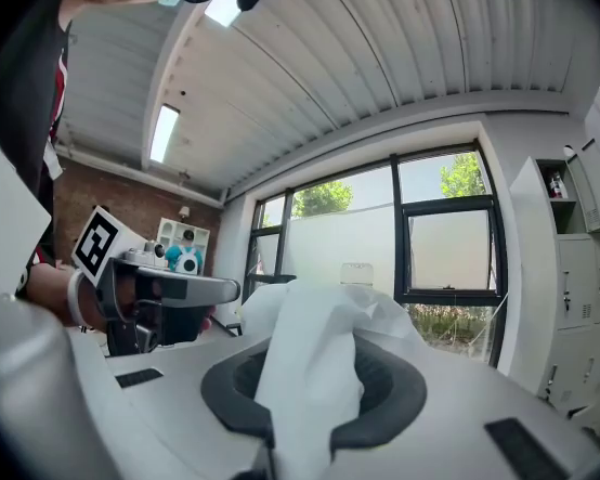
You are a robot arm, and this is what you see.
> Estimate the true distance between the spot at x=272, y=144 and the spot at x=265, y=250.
The spot at x=272, y=144 and the spot at x=265, y=250 sit about 1.82 m from each other.
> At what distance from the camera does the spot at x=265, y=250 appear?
From where the picture was taken, the spot at x=265, y=250 is about 3.05 m away.
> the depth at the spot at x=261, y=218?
From the viewpoint of this photo, the spot at x=261, y=218 is 3.42 m away.
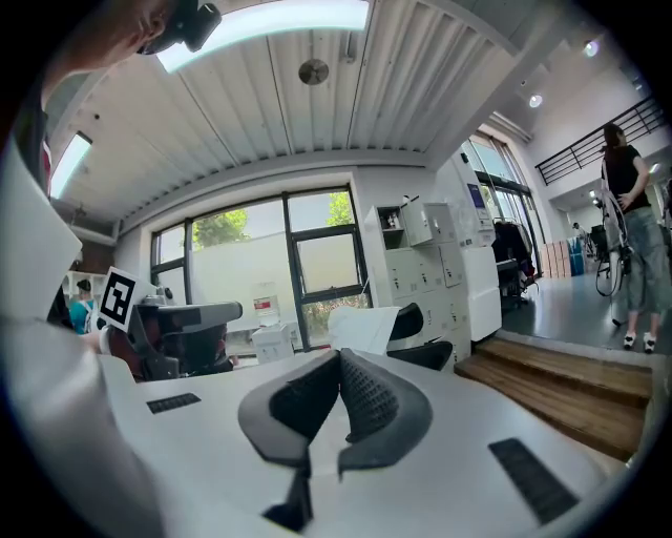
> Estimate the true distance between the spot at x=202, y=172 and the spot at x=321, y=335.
The spot at x=202, y=172 and the spot at x=321, y=335 sit about 3.03 m from each other.
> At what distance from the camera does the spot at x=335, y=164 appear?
From where the picture was taken, the spot at x=335, y=164 is about 2.03 m away.
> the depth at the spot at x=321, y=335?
From the viewpoint of this photo, the spot at x=321, y=335 is 2.26 m away.
